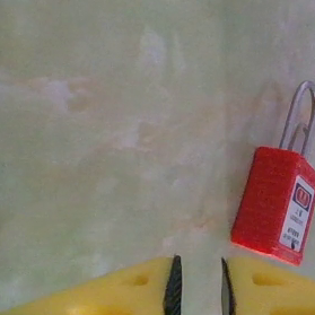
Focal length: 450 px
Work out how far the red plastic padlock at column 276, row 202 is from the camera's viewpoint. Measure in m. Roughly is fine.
0.19 meters
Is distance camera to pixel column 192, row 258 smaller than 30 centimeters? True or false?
true
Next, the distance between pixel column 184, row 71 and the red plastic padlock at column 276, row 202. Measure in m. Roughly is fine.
0.07 meters
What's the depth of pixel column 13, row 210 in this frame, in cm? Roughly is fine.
11 centimeters
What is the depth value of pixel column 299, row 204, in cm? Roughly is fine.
20 centimeters
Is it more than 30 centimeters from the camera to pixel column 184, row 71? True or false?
false
